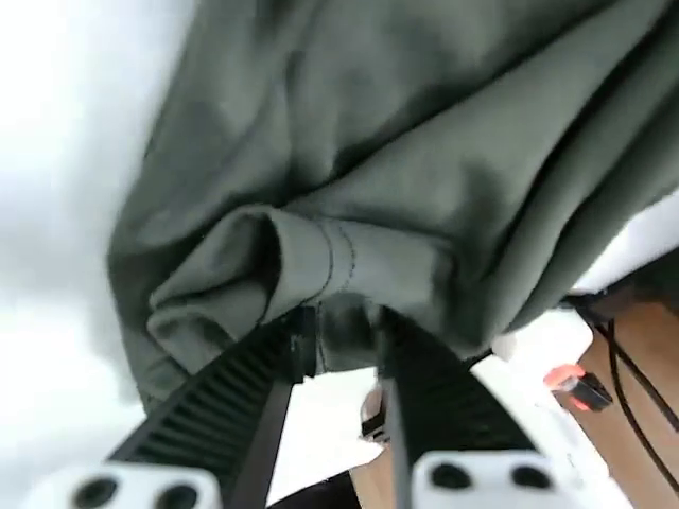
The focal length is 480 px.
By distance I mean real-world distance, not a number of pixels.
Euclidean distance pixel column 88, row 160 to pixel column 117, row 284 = 3.8 cm
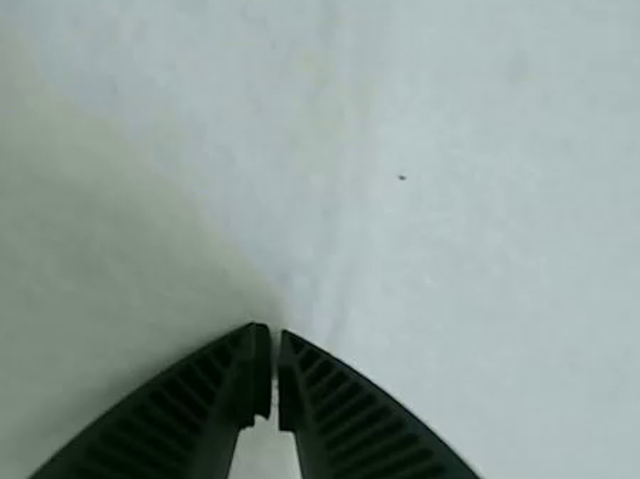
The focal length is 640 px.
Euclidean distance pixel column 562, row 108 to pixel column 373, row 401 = 6.8 cm
